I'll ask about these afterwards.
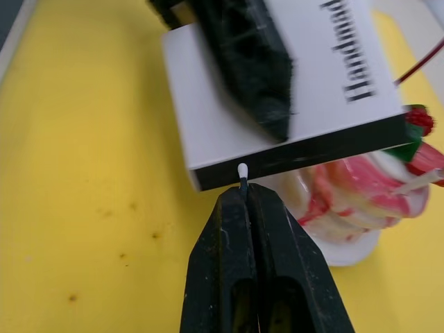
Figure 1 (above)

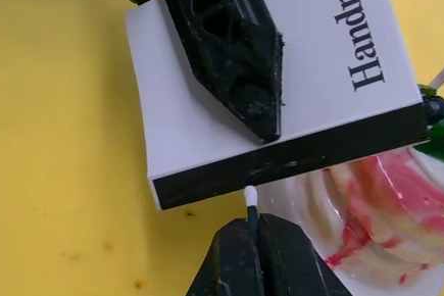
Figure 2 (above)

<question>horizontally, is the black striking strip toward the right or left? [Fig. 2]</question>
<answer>right</answer>
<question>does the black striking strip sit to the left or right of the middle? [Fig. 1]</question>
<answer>right</answer>
